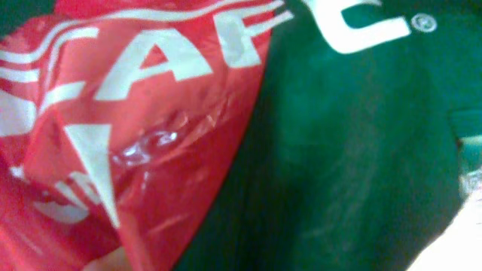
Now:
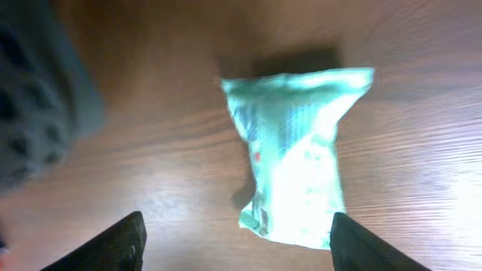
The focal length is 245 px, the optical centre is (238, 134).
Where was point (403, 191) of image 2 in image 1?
out of view
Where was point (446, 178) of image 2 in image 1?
out of view
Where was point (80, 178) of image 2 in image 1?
out of view
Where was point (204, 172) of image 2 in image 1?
out of view
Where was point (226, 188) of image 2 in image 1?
out of view
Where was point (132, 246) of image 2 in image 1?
on the gripper
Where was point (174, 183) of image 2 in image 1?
out of view
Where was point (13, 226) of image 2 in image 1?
out of view
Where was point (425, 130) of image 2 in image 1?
out of view
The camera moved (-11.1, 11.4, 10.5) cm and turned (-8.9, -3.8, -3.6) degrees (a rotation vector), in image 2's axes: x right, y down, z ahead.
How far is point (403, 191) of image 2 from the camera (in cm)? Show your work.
Same point in image 1: out of view, so can't triangulate
Depth by eye ≈ 15.7 cm
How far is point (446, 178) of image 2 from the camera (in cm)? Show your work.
Same point in image 1: out of view, so can't triangulate
Depth by eye ≈ 14.5 cm
